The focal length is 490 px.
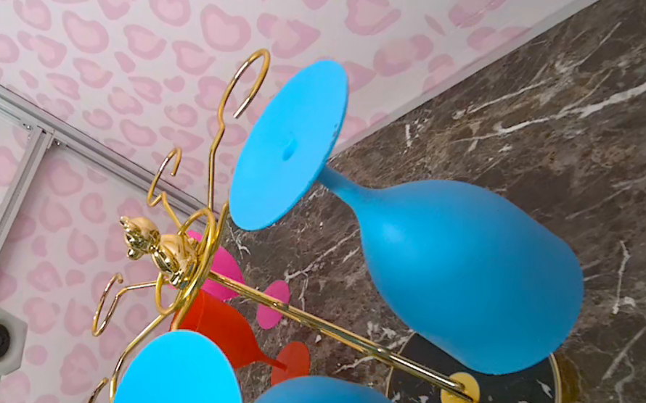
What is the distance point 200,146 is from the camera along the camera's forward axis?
882 millimetres

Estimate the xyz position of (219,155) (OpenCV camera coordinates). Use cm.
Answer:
(-19.6, -7.8, 89.5)

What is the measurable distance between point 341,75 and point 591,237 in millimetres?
327

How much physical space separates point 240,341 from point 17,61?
59.8 cm

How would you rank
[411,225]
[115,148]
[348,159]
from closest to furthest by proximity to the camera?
[411,225]
[348,159]
[115,148]

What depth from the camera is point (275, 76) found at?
0.739 meters

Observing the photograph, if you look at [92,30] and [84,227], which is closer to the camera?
[92,30]

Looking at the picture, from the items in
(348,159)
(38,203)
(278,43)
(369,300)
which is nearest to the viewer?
(369,300)

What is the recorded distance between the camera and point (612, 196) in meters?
0.455

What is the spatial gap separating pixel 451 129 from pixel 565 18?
0.140m

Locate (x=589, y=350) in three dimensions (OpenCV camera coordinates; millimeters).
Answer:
(191, 107, 405)

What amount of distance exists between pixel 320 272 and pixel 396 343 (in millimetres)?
176

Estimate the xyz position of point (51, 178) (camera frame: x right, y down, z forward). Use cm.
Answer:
(-51.6, -4.4, 85.1)

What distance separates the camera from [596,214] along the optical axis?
1.498ft

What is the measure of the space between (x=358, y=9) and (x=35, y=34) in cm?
49.2

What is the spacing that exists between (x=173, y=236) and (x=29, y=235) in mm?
679

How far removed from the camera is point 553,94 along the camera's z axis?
0.550 m

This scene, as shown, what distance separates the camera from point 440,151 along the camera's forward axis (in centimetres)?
62.6

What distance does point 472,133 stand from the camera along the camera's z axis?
60.4cm

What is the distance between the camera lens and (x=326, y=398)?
0.240 metres

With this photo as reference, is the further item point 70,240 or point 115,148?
point 115,148

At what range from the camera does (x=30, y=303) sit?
76.2 centimetres

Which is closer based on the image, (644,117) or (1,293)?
(644,117)
